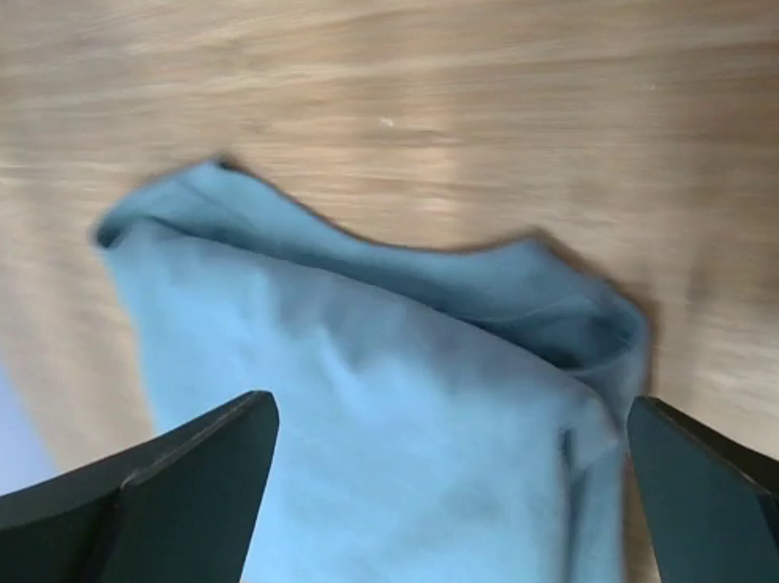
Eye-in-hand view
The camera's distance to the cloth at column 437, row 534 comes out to 0.207 m.
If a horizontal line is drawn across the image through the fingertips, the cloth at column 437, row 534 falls below it.
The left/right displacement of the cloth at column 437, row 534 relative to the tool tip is 0.005 m left.
